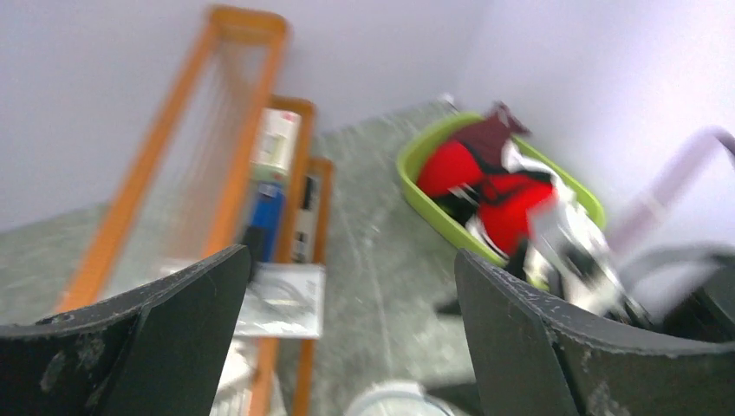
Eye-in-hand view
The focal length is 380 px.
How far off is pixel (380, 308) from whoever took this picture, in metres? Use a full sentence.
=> The camera sees pixel (380, 308) at a depth of 0.61 metres.
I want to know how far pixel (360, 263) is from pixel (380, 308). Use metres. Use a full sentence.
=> As the crow flies, pixel (360, 263) to pixel (380, 308) is 0.09 metres.
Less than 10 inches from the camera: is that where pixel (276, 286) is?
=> nope
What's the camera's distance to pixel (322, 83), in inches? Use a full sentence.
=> Along the camera's viewing axis, pixel (322, 83) is 28 inches out.
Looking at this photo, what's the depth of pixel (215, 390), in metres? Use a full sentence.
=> Seen from the camera, pixel (215, 390) lies at a depth of 0.12 metres.
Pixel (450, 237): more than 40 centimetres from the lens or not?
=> yep
